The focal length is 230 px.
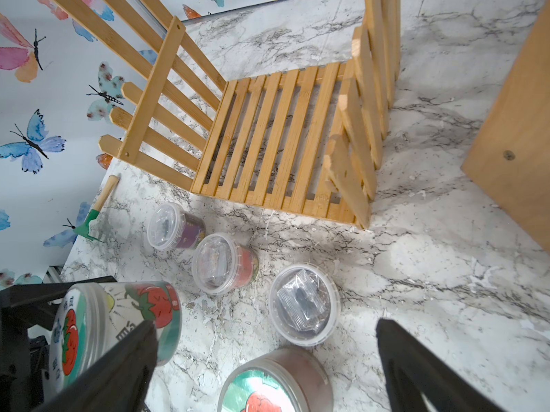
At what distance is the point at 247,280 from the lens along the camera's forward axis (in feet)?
0.983

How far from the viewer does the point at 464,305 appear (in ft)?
0.731

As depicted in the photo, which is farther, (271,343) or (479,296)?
(271,343)

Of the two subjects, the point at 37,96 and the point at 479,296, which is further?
the point at 37,96

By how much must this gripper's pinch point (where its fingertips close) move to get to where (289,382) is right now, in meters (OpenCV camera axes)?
(0.016, 0.085, 0.096)

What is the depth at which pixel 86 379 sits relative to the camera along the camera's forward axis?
6.2 cm

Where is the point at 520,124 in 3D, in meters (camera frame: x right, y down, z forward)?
(0.155, -0.048, 0.156)

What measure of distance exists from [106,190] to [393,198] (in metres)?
0.599

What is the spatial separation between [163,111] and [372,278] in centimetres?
34.6

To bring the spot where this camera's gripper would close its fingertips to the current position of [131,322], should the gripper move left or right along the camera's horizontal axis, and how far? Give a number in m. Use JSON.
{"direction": "left", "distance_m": 0.114}

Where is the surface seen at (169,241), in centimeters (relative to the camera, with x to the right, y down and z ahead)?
(-15.3, 4.7, 32.4)

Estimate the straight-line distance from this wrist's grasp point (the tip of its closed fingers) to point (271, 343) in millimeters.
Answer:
221

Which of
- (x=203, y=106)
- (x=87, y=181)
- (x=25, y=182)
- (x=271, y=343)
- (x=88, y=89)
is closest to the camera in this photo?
(x=271, y=343)

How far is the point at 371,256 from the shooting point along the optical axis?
0.266m

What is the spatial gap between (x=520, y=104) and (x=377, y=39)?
0.325 ft

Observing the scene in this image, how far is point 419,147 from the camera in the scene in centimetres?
27.5

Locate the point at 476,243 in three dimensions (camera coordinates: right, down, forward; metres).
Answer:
(0.190, 0.033, 0.231)

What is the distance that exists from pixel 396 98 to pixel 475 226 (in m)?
0.165

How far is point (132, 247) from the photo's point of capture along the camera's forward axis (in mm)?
457

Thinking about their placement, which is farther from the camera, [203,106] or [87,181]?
[87,181]

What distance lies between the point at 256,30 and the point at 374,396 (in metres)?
0.573

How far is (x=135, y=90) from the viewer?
0.977ft

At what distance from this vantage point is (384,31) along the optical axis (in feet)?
0.678

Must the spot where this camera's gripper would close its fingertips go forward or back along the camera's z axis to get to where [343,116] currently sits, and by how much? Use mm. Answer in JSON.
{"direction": "forward", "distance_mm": 51}

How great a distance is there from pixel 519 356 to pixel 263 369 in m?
0.208

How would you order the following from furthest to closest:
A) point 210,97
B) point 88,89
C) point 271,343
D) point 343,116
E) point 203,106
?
point 88,89 → point 203,106 → point 210,97 → point 271,343 → point 343,116

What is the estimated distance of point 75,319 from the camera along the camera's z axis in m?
0.172
